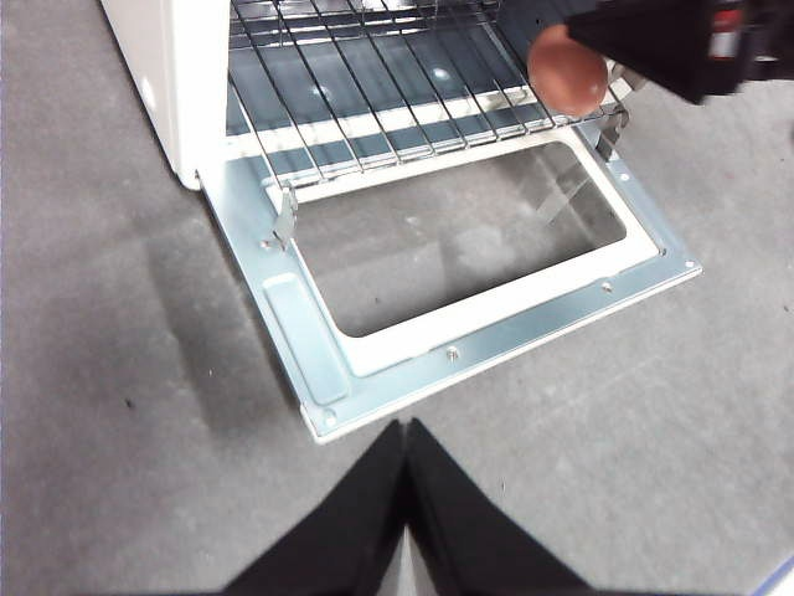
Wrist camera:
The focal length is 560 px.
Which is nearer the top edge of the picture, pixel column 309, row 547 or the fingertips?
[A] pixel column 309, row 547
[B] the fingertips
B
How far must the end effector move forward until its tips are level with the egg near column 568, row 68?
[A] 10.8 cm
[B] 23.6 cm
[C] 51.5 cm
B
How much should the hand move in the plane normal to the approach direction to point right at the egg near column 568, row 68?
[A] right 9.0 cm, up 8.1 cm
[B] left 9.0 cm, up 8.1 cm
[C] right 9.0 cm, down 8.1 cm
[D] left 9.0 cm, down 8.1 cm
A
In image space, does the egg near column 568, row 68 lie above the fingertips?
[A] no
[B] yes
B
